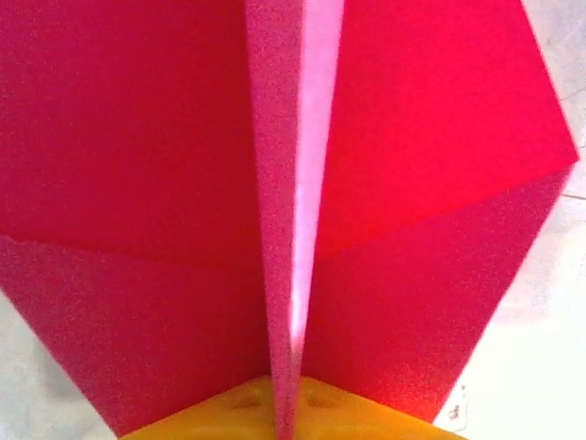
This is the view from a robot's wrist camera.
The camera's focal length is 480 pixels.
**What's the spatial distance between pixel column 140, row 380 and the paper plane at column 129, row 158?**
about 1.7 inches

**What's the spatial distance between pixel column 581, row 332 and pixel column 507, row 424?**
about 1.0 inches

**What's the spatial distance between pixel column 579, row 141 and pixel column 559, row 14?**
about 1.0 inches

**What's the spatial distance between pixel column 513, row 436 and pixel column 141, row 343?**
about 3.4 inches

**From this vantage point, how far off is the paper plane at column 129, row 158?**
about 3.0 inches

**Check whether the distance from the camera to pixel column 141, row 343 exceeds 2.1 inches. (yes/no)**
yes

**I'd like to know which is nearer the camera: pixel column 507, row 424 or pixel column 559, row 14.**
pixel column 559, row 14

